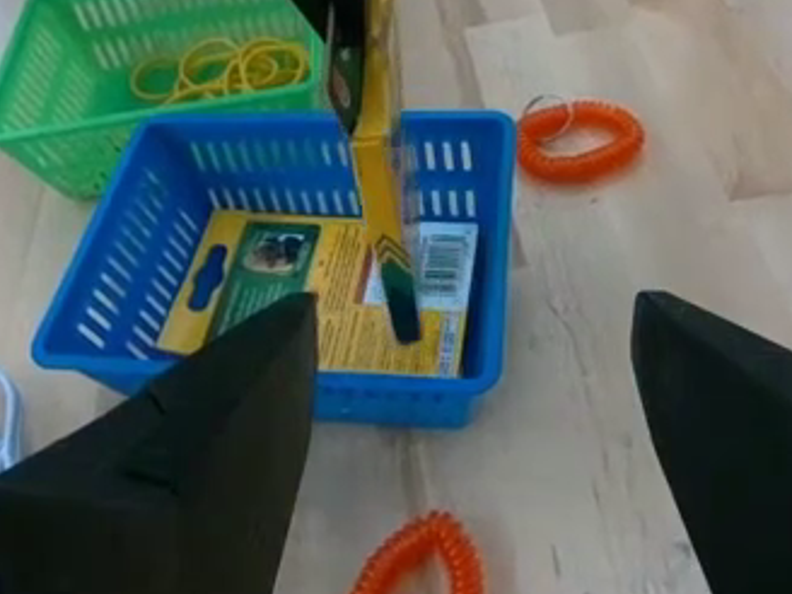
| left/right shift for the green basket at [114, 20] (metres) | left by 0.165 |
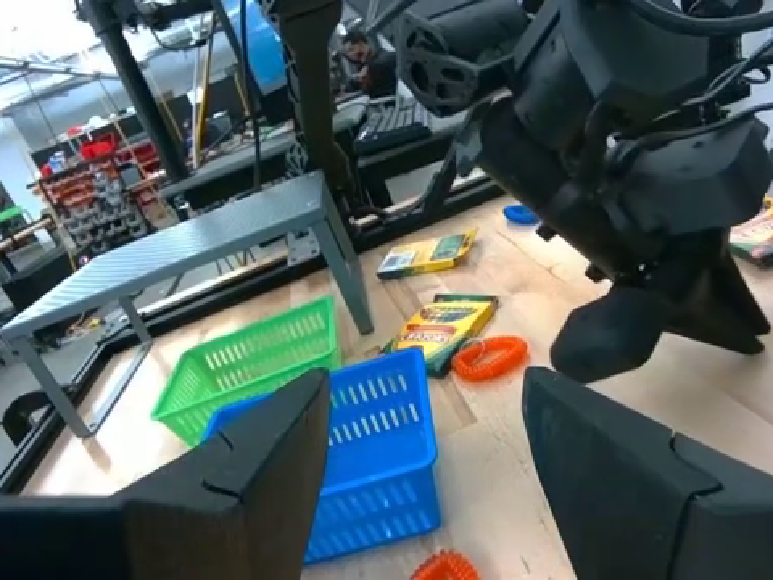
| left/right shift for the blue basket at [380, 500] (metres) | left by 0.012 |
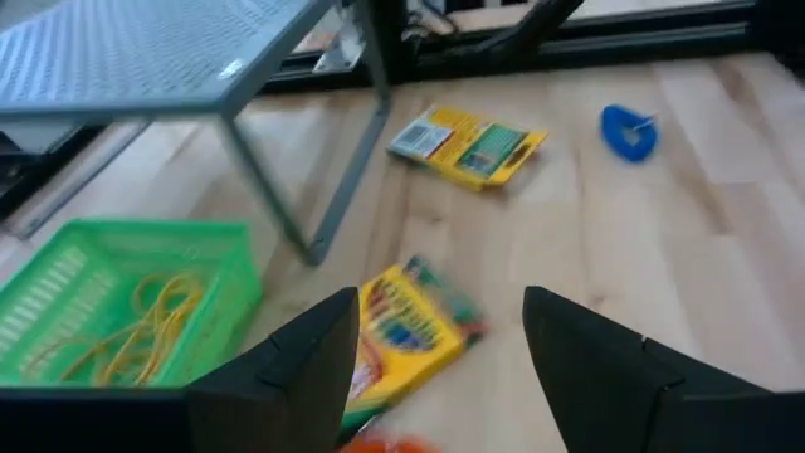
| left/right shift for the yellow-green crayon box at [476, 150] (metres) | right by 0.045 |
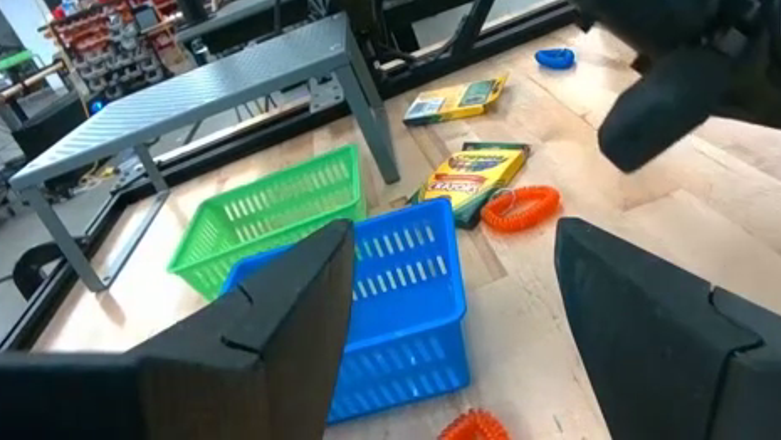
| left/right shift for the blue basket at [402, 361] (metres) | left by 0.014 |
